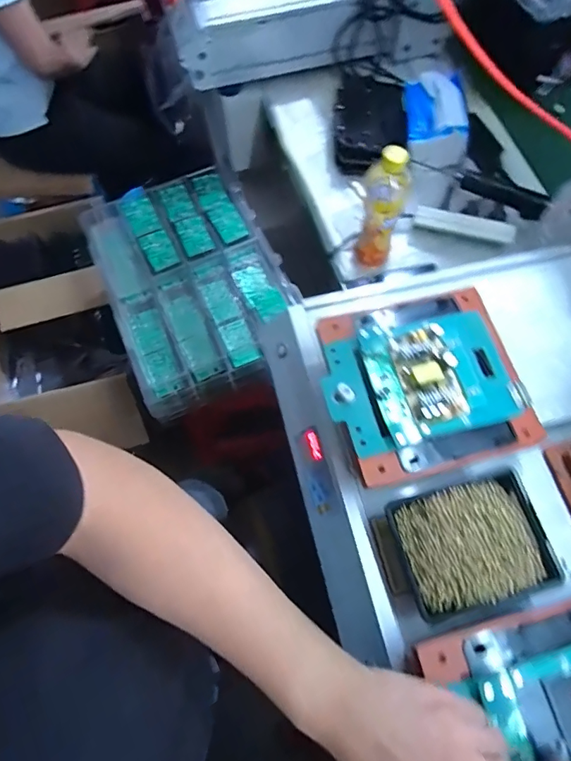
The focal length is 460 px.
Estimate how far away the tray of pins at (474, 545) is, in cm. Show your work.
Edges: (405, 574), (544, 530)
Real size ≈ 14.5 cm
Apparent size = √((544 - 405)² + (574 - 530)²) = 146 px
Distance from the camera = focal length × real size / apparent size = 460 × 14.5 / 146 = 45.7 cm
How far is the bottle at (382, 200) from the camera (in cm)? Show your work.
Edges: (391, 144), (374, 271)
Real size ≈ 20.0 cm
Apparent size = √((391 - 374)² + (271 - 144)²) = 128 px
Distance from the camera = focal length × real size / apparent size = 460 × 20.0 / 128 = 71.9 cm
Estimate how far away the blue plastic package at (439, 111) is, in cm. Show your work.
Edges: (429, 71), (440, 137)
Real size ≈ 12.4 cm
Apparent size = √((440 - 429)² + (137 - 71)²) = 67 px
Distance from the camera = focal length × real size / apparent size = 460 × 12.4 / 67 = 85.1 cm
